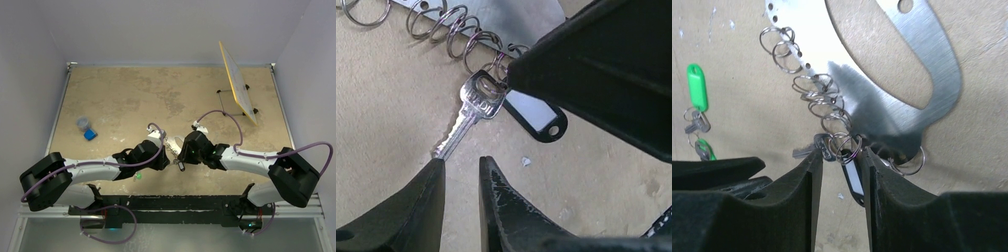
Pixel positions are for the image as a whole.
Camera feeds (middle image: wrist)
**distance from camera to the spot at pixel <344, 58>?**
15.5 centimeters

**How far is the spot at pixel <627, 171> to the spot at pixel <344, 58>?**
18.7 centimeters

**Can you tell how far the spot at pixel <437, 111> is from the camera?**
17.8 centimeters

